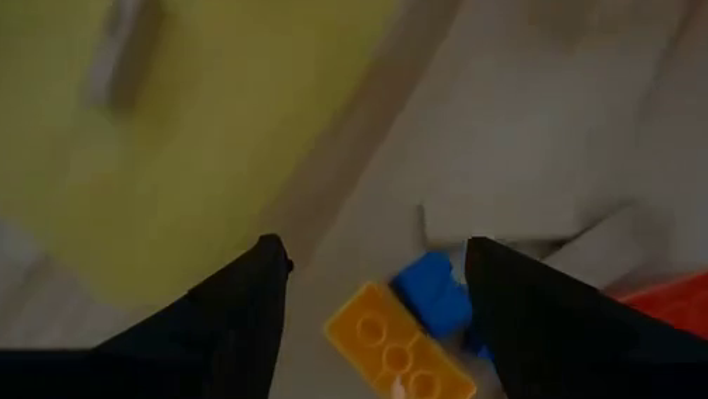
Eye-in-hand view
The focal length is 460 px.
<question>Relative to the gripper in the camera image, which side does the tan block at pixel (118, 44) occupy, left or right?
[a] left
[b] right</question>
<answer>a</answer>
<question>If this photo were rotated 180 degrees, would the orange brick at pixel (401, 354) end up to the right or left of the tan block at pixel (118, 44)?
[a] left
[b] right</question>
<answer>a</answer>
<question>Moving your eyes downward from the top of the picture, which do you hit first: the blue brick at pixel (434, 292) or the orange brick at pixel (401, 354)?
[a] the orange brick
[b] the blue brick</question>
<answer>b</answer>
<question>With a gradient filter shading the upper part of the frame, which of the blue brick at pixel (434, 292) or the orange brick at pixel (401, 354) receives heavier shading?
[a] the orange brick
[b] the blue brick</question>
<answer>b</answer>
